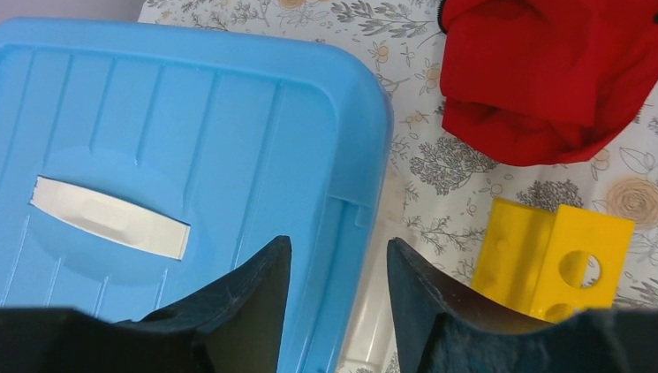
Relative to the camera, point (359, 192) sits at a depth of 176 mm.
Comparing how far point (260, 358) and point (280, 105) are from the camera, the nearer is point (260, 358).
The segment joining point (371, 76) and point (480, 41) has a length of 161 mm.
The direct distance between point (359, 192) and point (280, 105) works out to 63 mm.
